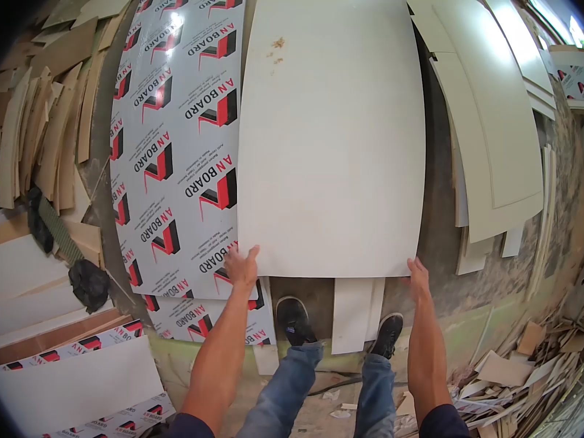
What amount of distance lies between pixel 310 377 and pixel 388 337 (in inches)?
12.83

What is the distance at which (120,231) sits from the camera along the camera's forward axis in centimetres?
62.6

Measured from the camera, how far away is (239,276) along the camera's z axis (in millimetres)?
494

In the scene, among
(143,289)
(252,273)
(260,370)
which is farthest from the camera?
(260,370)

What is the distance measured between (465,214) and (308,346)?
624 mm

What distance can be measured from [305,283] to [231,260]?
263 mm

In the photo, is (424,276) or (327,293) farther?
(327,293)

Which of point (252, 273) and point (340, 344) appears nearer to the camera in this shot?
point (252, 273)

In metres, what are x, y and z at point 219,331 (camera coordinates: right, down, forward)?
(-0.130, 0.194, 0.347)

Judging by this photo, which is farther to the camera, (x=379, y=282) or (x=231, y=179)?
(x=379, y=282)

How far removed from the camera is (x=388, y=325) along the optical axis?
68.8cm

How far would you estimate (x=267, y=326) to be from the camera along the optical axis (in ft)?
2.272

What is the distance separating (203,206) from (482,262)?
1.039 meters

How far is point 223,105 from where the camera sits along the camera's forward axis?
55.1 cm

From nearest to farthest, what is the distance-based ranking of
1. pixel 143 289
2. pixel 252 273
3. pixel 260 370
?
pixel 252 273 → pixel 143 289 → pixel 260 370

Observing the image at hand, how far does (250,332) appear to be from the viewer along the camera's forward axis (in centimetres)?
70.0

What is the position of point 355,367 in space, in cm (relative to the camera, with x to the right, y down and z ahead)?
(25.7, 61.1, 75.7)

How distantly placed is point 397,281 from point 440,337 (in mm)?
361

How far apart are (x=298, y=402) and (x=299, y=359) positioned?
14.8cm

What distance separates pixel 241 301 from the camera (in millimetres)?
451

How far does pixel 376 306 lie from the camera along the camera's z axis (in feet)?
2.256

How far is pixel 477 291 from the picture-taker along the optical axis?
2.288 feet

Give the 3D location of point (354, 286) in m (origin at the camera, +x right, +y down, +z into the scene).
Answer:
(0.194, 0.209, 0.666)
